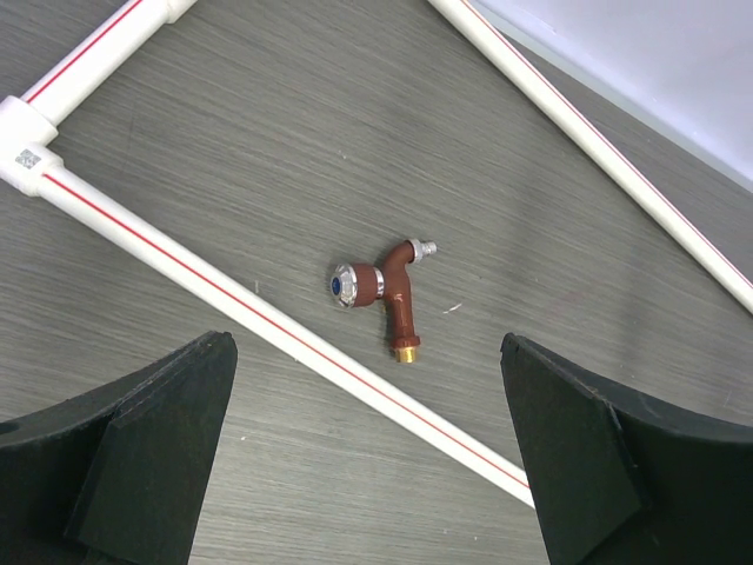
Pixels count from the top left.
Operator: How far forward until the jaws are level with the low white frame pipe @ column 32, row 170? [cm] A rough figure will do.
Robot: 17 cm forward.
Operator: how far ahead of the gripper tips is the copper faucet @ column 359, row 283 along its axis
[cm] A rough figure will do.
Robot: Estimated 16 cm.
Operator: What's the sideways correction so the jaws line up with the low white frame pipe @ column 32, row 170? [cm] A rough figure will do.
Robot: Best guess: 22 cm left.
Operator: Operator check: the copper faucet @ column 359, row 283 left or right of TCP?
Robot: Left, that's it.
